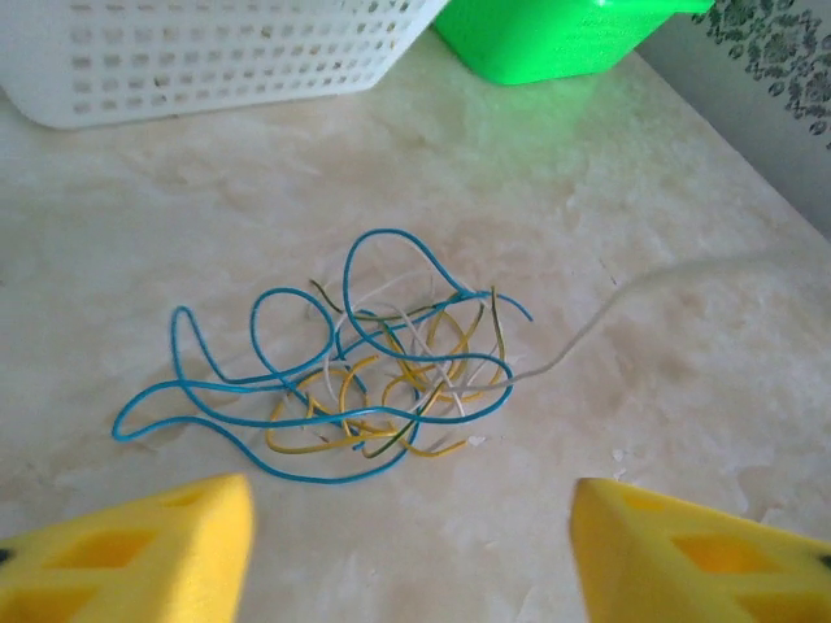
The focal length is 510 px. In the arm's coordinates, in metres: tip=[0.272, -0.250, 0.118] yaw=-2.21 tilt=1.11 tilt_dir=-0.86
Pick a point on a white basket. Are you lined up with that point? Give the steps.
White basket: pixel (85, 61)
Spot straight below the gripper: (284, 577)
Error right in the image ≈ -0.110 m
Error up in the image ≈ 0.159 m
Image right, in the arm's axes = (cos(yaw), sin(yaw)) = (cos(-2.21), sin(-2.21)) = (-0.597, -0.803)
Image up, in the arm's axes = (-sin(yaw), cos(yaw)) = (0.803, -0.597)
Move = error right * image right + error up * image up = -0.110 * (-0.597, -0.803) + 0.159 * (0.803, -0.597) = (0.193, -0.007) m
Goal = tip + move = (0.272, -0.250) + (0.193, -0.007) = (0.465, -0.257) m
Distance to move = sqrt(0.193^2 + (-0.007)^2) = 0.193 m
Lined up (within 0.02 m)? 0.193 >= 0.02, so no
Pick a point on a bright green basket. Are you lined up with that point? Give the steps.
Bright green basket: pixel (514, 42)
Spot straight below the gripper: (284, 577)
Error right in the image ≈ 0.100 m
Error up in the image ≈ 0.332 m
Image right, in the arm's axes = (cos(yaw), sin(yaw)) = (cos(-2.21), sin(-2.21)) = (-0.597, -0.803)
Image up, in the arm's axes = (-sin(yaw), cos(yaw)) = (0.803, -0.597)
Move = error right * image right + error up * image up = 0.100 * (-0.597, -0.803) + 0.332 * (0.803, -0.597) = (0.207, -0.279) m
Goal = tip + move = (0.272, -0.250) + (0.207, -0.279) = (0.479, -0.529) m
Distance to move = sqrt(0.207^2 + (-0.279)^2) = 0.347 m
Lined up (within 0.02 m)? 0.347 >= 0.02, so no
